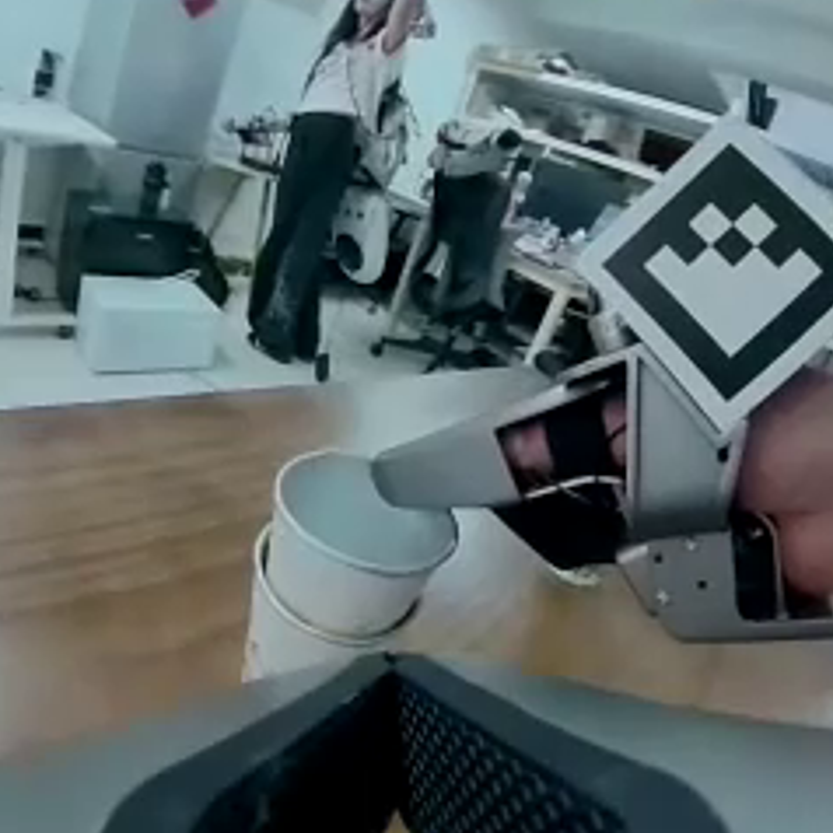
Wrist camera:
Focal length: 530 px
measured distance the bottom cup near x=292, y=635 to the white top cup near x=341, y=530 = 48 millimeters
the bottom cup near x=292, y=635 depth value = 196 millimeters
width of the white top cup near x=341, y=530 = 60 millimeters
